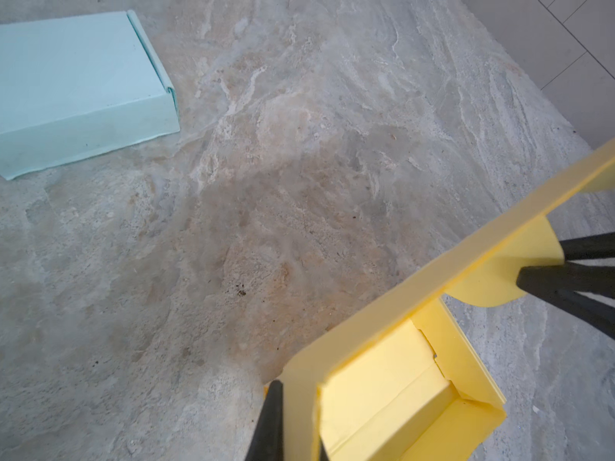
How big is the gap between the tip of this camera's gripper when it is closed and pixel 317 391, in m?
0.03

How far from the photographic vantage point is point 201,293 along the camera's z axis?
0.688 feet

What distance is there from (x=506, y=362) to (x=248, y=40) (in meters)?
0.45

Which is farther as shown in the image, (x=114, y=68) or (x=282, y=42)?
(x=282, y=42)

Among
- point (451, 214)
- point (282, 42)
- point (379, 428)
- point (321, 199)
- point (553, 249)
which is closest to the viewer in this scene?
point (553, 249)

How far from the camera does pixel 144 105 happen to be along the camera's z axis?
22.2 cm

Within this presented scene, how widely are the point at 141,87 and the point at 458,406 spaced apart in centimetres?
37.9

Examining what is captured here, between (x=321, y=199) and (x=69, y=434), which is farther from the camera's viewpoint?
(x=321, y=199)

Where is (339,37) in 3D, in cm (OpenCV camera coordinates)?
(4.4, -26.2, 39.6)

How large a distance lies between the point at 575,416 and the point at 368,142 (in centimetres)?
33.9

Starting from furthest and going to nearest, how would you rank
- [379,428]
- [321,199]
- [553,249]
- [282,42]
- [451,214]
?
[282,42] > [451,214] > [321,199] > [379,428] > [553,249]

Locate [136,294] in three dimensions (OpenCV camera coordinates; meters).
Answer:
(-0.139, 0.048, 0.195)

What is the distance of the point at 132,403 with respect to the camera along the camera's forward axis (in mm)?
168

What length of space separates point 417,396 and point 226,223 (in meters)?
0.22

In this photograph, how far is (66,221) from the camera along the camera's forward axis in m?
0.20

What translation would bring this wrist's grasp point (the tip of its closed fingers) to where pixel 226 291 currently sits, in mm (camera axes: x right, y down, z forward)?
(-62, -6, 126)

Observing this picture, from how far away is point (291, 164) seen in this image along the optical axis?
11.28 inches

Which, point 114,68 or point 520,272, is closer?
point 520,272

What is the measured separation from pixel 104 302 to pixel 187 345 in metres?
0.07

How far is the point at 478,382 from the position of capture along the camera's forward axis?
0.715ft

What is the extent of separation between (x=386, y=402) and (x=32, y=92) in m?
0.37

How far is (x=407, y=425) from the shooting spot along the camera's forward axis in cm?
21.5

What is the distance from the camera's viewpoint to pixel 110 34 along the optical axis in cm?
23.2

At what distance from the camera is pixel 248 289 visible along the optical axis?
22.2cm

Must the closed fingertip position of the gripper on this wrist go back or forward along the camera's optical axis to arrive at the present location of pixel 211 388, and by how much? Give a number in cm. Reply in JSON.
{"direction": "forward", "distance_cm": 9.6}

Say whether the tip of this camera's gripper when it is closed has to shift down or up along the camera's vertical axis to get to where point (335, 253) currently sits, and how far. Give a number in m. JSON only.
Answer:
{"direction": "up", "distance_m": 0.033}

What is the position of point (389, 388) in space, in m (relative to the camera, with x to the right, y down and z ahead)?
(0.069, 0.128, 0.221)
